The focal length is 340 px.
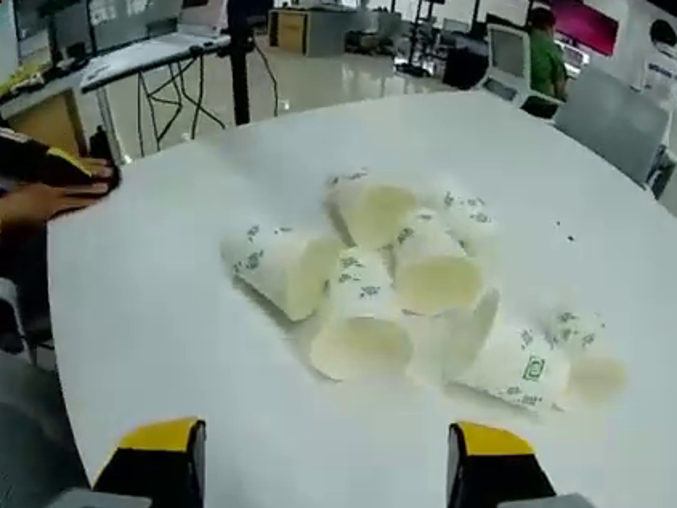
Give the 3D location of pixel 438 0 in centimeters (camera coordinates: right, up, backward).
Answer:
(121.3, 299.0, -301.0)

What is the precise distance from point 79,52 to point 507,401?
257.70 inches

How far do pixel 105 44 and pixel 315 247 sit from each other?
6.28m

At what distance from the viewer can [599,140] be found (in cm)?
100.5

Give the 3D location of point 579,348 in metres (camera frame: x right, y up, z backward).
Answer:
(0.191, -0.073, -0.208)

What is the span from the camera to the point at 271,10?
4.11m

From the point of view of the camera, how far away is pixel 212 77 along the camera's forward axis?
3.30m

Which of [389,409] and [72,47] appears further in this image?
[72,47]

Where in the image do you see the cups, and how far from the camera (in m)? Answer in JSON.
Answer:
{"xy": [427, 284], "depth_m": 0.272}

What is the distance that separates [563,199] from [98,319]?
682 millimetres

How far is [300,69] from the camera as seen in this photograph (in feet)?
11.96

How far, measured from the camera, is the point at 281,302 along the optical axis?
0.25 metres

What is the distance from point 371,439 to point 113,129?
1890mm

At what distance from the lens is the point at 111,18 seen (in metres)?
3.54

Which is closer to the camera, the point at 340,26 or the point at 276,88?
the point at 276,88

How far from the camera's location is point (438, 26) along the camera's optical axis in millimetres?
3967

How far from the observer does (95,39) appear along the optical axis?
3.60 meters

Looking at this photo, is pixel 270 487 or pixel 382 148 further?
pixel 382 148
